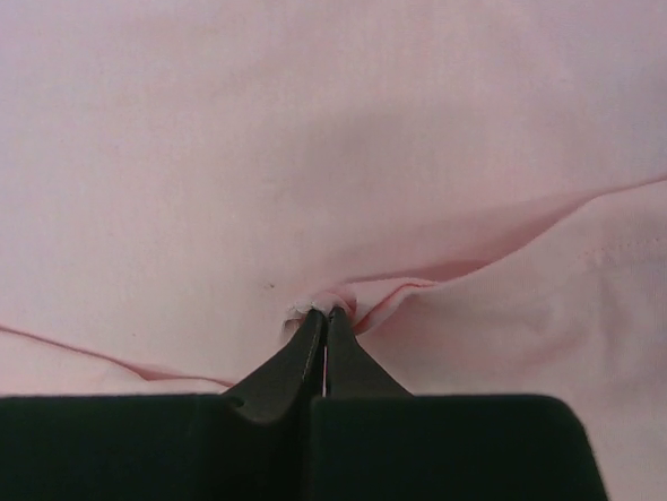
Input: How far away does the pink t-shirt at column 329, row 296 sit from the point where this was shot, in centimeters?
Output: The camera is 16.6 centimeters from the pink t-shirt at column 329, row 296.
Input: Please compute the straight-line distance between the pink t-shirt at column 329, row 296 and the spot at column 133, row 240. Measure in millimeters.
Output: About 89 millimeters apart.
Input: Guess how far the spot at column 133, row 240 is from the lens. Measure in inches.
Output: Its depth is about 7.4 inches.
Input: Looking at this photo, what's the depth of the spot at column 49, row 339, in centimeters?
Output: I'd say 21.2 centimeters.
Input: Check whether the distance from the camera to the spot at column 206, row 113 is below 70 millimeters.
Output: No.
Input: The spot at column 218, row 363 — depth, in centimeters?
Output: Approximately 18.9 centimeters.
